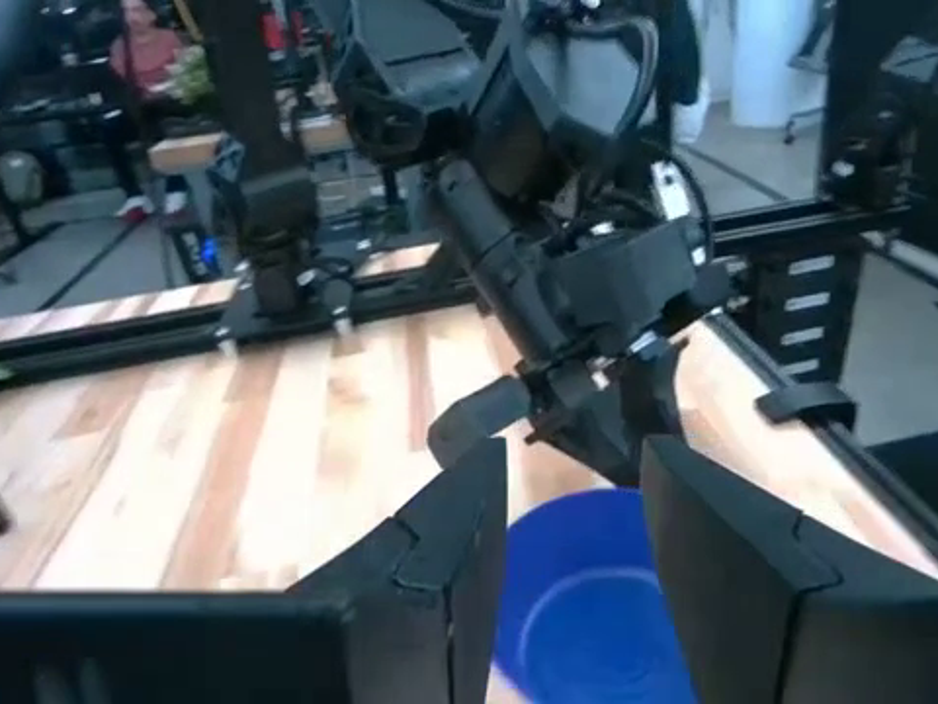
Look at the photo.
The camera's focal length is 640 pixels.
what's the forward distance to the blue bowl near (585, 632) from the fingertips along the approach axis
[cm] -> 15.0
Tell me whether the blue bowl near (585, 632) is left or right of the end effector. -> right
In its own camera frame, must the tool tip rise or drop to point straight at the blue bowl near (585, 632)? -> down
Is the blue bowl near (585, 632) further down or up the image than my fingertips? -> down
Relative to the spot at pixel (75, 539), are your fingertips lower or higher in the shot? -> higher
